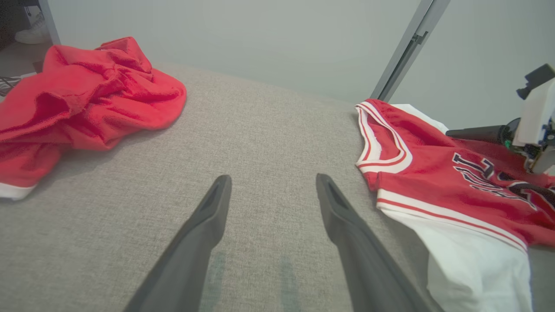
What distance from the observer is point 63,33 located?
0.55m

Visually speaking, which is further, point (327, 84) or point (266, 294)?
point (327, 84)

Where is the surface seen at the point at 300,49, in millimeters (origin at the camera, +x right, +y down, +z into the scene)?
(61, -325, 597)

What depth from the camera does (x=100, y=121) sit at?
162 mm

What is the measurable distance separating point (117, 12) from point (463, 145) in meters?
0.82

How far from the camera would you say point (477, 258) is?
0.16m

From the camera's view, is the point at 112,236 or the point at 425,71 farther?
the point at 425,71

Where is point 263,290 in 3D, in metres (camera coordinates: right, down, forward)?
(-0.010, 0.084, 0.139)

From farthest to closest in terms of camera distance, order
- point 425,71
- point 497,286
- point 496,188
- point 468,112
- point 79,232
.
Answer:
point 468,112, point 425,71, point 496,188, point 497,286, point 79,232

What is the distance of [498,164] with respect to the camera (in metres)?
0.28

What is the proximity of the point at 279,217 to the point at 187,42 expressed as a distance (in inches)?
24.08

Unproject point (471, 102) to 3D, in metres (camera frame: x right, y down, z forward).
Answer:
(0.645, -0.206, 0.688)

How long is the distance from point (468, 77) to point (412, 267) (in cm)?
75.6

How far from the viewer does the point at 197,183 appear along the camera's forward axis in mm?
180

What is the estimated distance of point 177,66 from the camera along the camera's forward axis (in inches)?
14.06

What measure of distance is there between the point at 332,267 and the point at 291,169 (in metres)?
0.10

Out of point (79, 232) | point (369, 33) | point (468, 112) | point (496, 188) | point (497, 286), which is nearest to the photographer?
point (79, 232)

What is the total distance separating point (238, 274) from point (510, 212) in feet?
0.96

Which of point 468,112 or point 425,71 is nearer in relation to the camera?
point 425,71

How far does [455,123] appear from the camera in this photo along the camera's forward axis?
73.9 centimetres

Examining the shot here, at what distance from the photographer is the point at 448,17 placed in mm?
542

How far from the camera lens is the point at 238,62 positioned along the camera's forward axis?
0.62 metres

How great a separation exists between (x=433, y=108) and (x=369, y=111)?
0.55m
